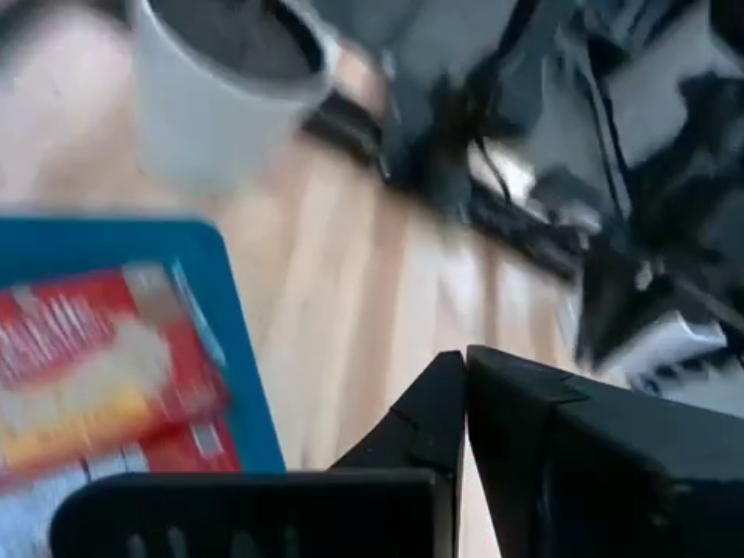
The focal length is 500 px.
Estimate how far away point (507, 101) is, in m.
0.500
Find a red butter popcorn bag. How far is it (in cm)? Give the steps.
Pixel: (64, 365)
Endpoints: (28, 286), (72, 459)
Size in the image = √((72 − 28)² + (459 − 286)²) = 179 px
True size ≈ 9.6 cm
Depth = focal length × true size ÷ size in the image = 500 × 9.6 ÷ 179 = 26.8 cm
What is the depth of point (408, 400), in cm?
7.9
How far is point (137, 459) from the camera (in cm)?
26.0
